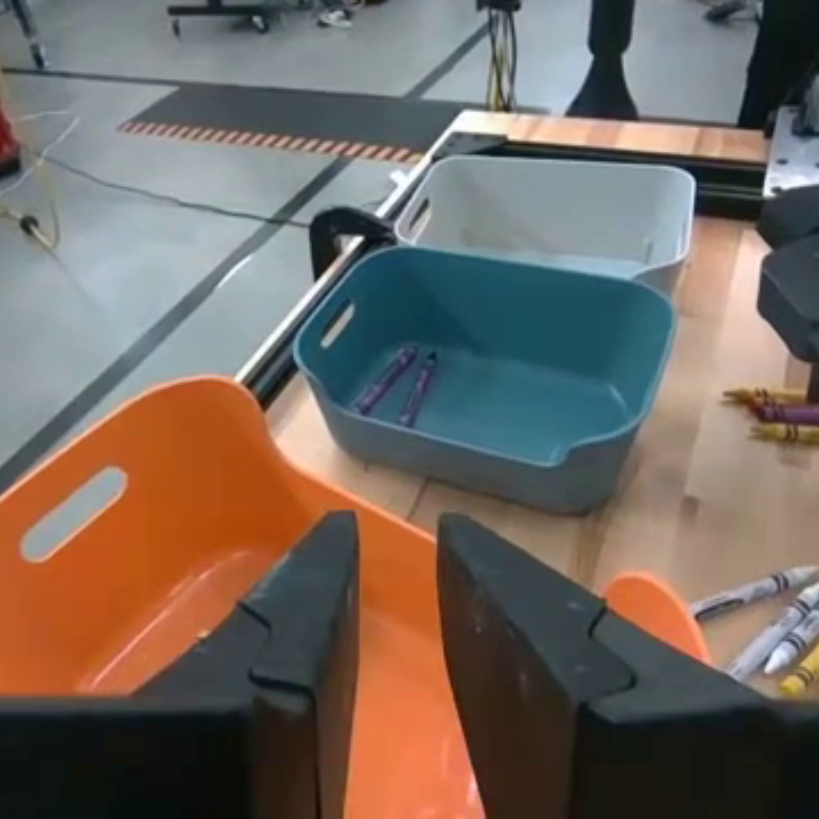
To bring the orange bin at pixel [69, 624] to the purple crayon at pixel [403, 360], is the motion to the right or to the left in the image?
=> right
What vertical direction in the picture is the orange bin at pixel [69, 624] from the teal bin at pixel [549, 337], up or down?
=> down
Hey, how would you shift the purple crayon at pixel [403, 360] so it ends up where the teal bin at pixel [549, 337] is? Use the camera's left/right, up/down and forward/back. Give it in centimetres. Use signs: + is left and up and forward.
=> [-9.3, 1.2, -4.1]
